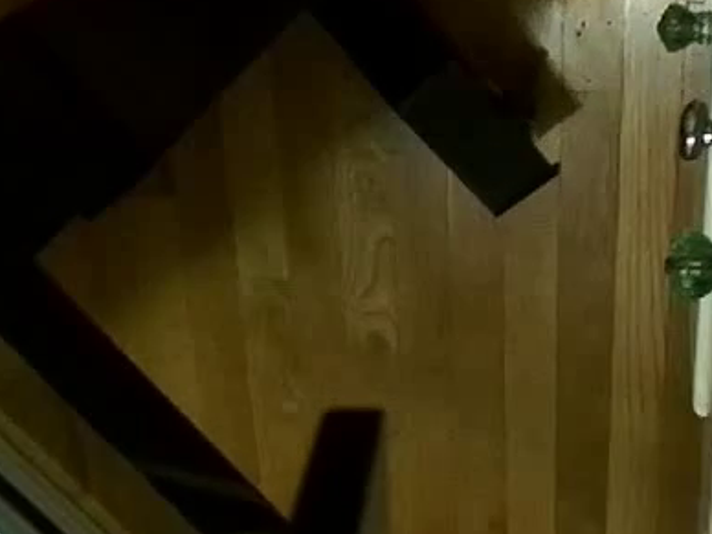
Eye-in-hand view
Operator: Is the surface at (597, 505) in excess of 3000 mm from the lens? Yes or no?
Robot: no
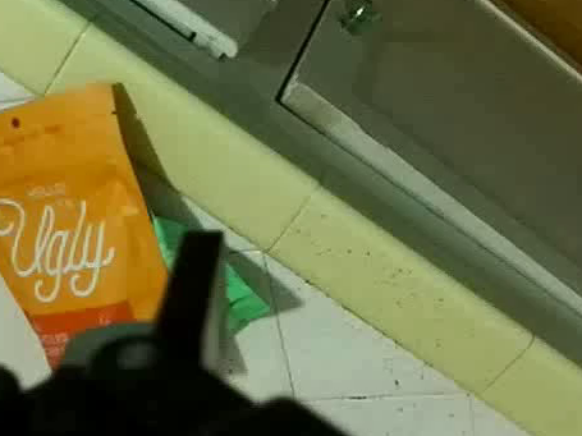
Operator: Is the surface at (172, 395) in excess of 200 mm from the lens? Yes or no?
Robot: no
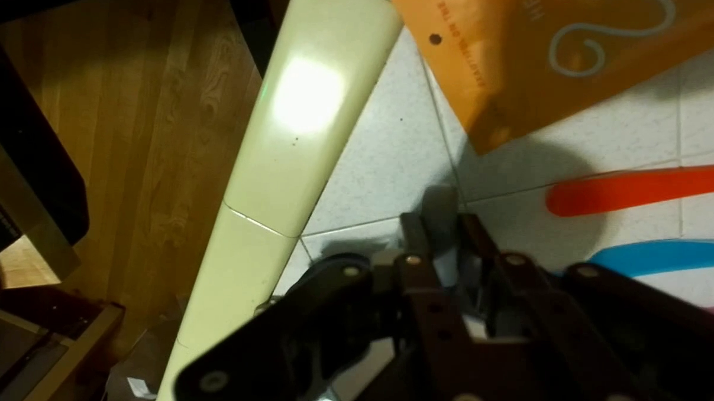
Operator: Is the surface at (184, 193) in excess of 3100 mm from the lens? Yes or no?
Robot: no
